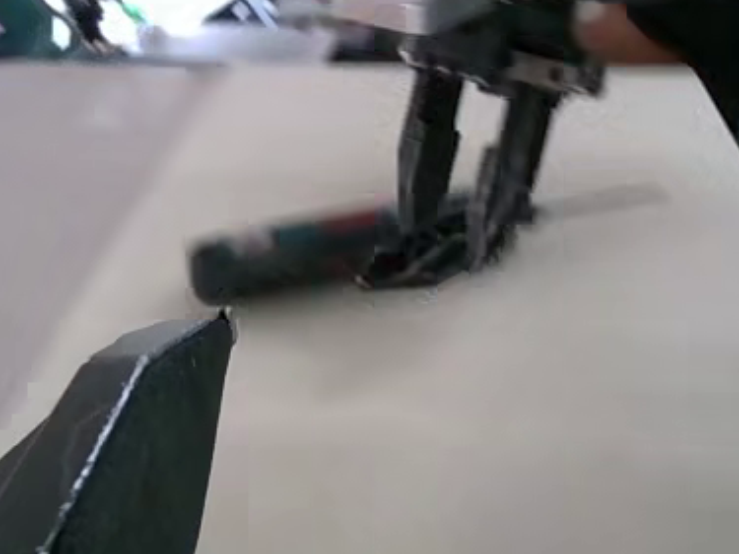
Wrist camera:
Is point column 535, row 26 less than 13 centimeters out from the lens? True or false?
false

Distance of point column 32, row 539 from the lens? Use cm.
6.0 centimeters

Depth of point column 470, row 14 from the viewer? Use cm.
26.7 centimeters

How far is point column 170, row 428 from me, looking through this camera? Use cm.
8.1 centimeters

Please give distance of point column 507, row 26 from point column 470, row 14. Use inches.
0.8 inches

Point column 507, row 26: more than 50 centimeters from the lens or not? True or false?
false

